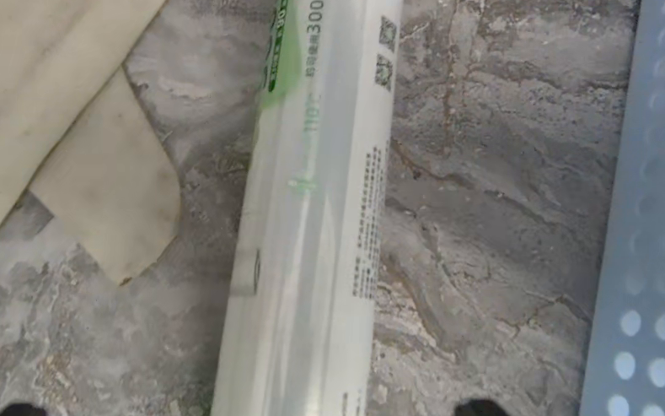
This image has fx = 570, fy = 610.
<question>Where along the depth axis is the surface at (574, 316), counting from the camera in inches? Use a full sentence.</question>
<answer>The range from the camera to the surface at (574, 316) is 10.0 inches.</answer>
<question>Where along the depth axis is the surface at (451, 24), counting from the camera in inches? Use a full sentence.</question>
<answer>The range from the camera to the surface at (451, 24) is 9.9 inches.</answer>
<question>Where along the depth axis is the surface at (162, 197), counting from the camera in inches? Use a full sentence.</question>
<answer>The range from the camera to the surface at (162, 197) is 7.8 inches.</answer>
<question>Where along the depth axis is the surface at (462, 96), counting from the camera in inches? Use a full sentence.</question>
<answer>The range from the camera to the surface at (462, 96) is 9.8 inches.</answer>
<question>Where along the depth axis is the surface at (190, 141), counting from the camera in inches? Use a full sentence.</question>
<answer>The range from the camera to the surface at (190, 141) is 8.2 inches.</answer>
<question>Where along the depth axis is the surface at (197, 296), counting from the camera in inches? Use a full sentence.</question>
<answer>The range from the camera to the surface at (197, 296) is 8.1 inches.</answer>
